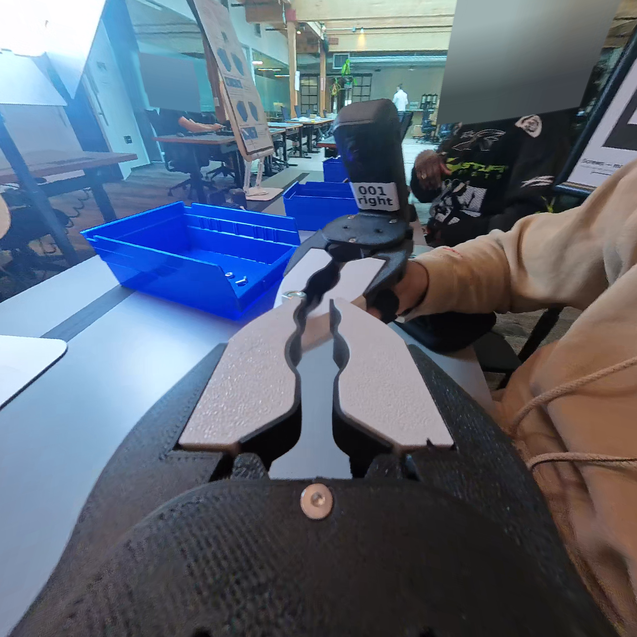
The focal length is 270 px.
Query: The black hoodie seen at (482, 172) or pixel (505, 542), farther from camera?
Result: black hoodie seen at (482, 172)
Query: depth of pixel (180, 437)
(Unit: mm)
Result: 65
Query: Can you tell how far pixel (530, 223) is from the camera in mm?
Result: 363
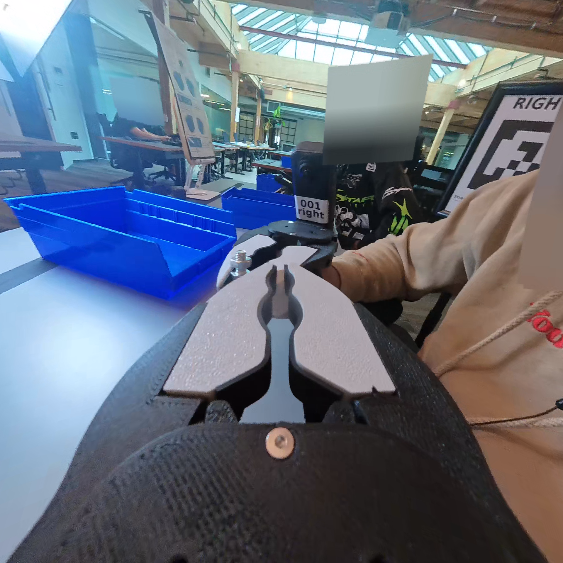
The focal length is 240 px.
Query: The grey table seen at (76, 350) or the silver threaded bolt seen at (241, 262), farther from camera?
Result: grey table
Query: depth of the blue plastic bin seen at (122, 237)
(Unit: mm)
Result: 321
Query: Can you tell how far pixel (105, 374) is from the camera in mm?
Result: 250
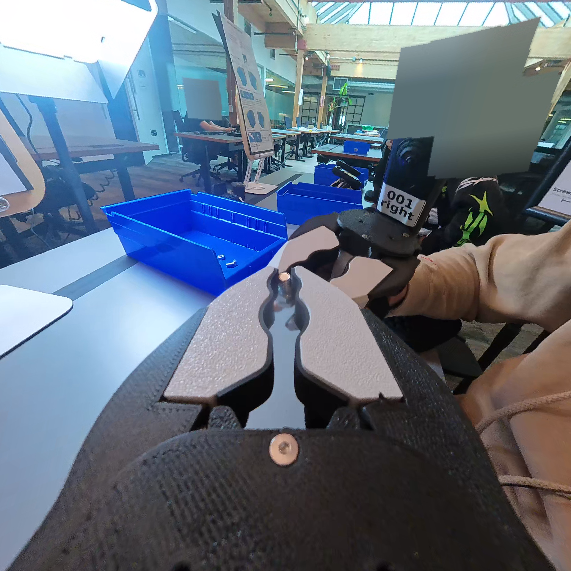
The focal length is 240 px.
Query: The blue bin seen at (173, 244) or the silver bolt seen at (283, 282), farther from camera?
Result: blue bin
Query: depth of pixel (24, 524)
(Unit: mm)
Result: 180
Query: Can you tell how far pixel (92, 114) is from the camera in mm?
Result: 3697
